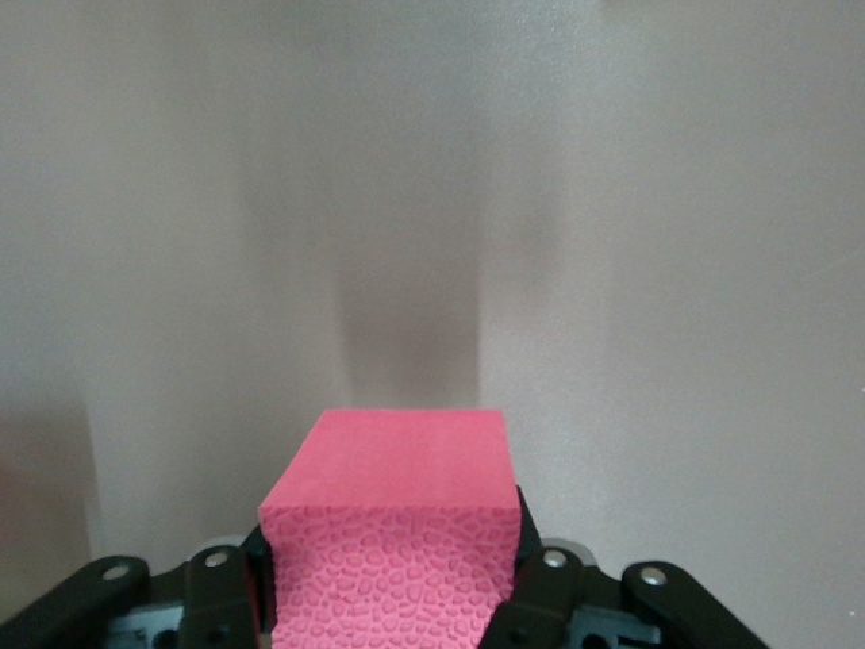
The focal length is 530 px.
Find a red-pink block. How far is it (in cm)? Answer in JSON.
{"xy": [392, 514], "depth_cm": 11.7}
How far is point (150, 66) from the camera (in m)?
0.244
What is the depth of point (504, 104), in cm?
23.2
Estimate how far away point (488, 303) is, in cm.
24.7
